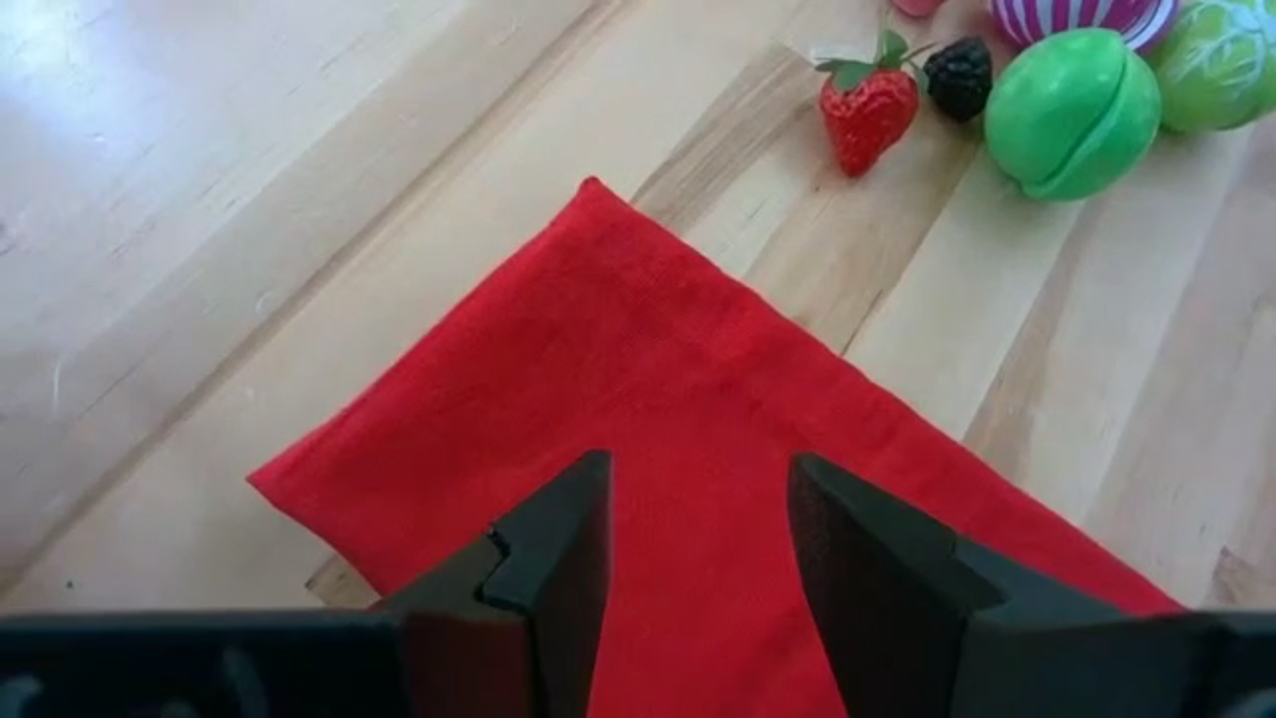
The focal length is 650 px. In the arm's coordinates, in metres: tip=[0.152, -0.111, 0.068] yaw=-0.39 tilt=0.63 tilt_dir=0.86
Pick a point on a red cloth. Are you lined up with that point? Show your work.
Red cloth: pixel (658, 439)
Where the gripper would land if lowered straight down: (619, 497)
Gap right in the picture ≈ 0.012 m
Gap up in the picture ≈ 0.017 m
Picture right, in the arm's axes = (cos(yaw), sin(yaw)) = (cos(-0.39), sin(-0.39)) = (0.925, -0.380)
Picture up, in the arm's axes = (-sin(yaw), cos(yaw)) = (0.380, 0.925)
Move = gap right × picture right + gap up × picture up = 0.012 × (0.925, -0.380) + 0.017 × (0.380, 0.925) = (0.018, 0.011) m
Target = tip + move = (0.152, -0.111) + (0.018, 0.011) = (0.170, -0.100) m
Length of the move = √(0.018² + 0.011²) = 0.021 m
Lined up (within 0.02 m)? 0.021 ≥ 0.02, so no
